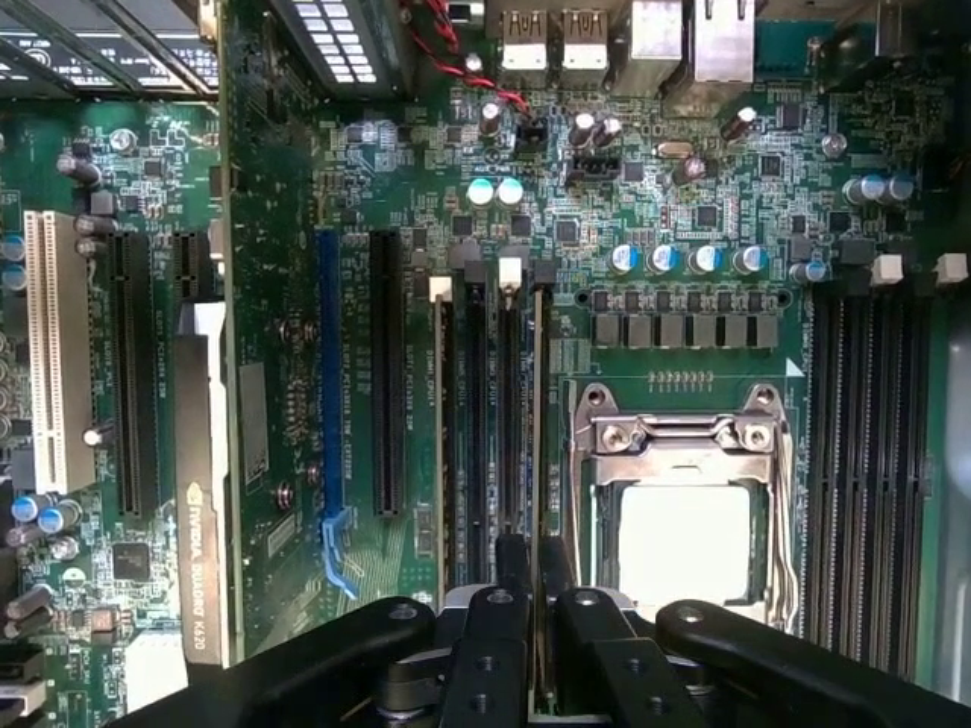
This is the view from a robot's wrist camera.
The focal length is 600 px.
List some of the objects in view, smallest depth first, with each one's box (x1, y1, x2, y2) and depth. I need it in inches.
1. red wire: [402, 0, 529, 114]; 6.5 in
2. white expansion slot: [24, 211, 96, 493]; 7.0 in
3. black RAM slot: [171, 231, 215, 302]; 7.3 in
4. blue silver capacitor: [608, 244, 640, 276]; 7.3 in
5. blue silver capacitor: [878, 173, 915, 206]; 7.3 in
6. blue silver capacitor: [842, 174, 886, 206]; 7.3 in
7. blue silver capacitor: [11, 493, 55, 523]; 7.3 in
8. blue silver capacitor: [733, 246, 768, 275]; 7.3 in
9. blue silver capacitor: [645, 244, 680, 275]; 7.3 in
10. blue silver capacitor: [789, 261, 828, 285]; 7.3 in
11. black RAM slot: [109, 234, 159, 516]; 7.3 in
12. blue silver capacitor: [687, 246, 722, 275]; 7.3 in
13. black RAM slot: [464, 282, 490, 584]; 7.4 in
14. blue silver capacitor: [36, 499, 82, 534]; 7.4 in
15. black RAM slot: [438, 302, 461, 590]; 7.4 in
16. blue expansion slot: [316, 231, 358, 599]; 7.5 in
17. black RAM slot: [370, 231, 405, 517]; 7.5 in
18. black RAM slot: [498, 293, 523, 532]; 7.6 in
19. green computer motherboard: [0, 3, 951, 726]; 7.6 in
20. black expansion slot: [804, 288, 932, 678]; 7.9 in

